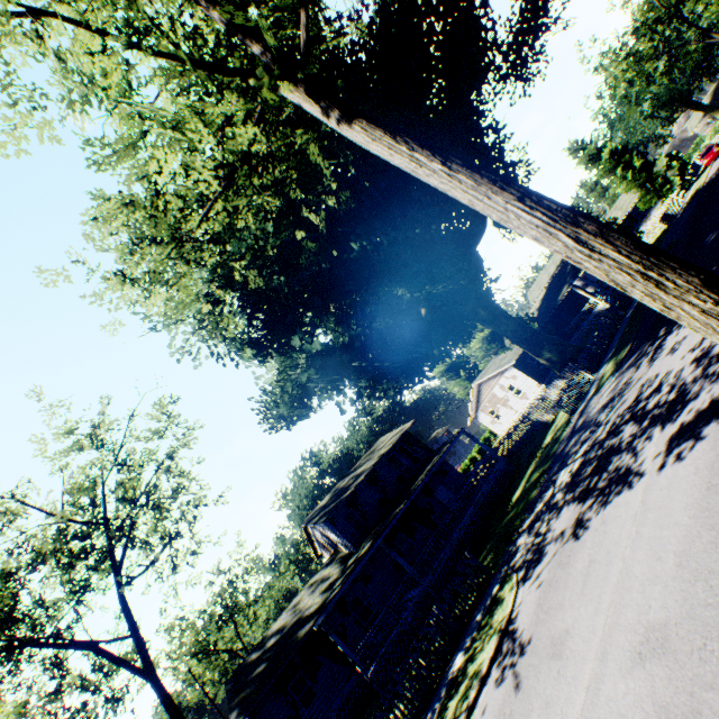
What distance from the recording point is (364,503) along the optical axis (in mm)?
27094

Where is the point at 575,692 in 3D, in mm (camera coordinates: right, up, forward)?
(3844, -5921, 6391)

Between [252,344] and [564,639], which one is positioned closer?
[564,639]

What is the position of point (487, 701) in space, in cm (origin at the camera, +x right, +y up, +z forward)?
(312, -838, 880)

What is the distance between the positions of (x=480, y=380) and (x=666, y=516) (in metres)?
33.1

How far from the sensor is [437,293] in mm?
22641

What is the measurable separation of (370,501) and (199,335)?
17044mm

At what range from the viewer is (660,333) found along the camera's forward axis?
16.1m

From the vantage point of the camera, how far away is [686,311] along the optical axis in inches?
179

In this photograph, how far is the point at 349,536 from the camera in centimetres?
2552

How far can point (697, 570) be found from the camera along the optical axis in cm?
579

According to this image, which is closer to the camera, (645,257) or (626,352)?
(645,257)

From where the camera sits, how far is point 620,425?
13.0 m

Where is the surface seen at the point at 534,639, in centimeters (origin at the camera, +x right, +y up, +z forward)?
(424, -681, 873)

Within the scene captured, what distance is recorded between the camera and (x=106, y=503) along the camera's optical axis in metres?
26.8

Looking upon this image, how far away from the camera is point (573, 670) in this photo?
6816 mm

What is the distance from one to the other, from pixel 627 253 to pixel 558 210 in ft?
3.56

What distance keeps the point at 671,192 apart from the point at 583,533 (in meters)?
55.3

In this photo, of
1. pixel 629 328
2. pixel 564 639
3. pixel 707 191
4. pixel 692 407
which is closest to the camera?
pixel 564 639

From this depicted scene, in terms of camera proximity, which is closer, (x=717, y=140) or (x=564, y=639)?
(x=564, y=639)

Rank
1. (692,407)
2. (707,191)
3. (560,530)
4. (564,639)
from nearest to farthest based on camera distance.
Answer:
(564,639) < (692,407) < (560,530) < (707,191)

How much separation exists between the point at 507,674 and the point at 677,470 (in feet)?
20.8

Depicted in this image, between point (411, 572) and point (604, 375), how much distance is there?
15183mm
